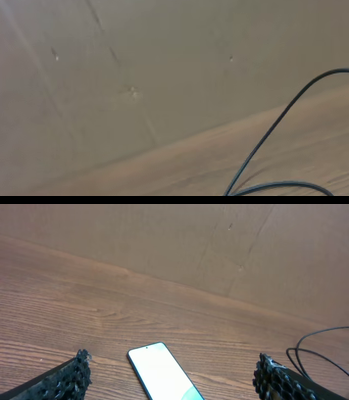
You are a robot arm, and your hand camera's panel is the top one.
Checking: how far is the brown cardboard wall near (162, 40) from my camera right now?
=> ~604 mm
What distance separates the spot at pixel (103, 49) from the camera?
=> ~624 mm
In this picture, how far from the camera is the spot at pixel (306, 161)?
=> ~415 mm
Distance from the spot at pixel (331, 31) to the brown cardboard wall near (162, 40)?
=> ~298 mm
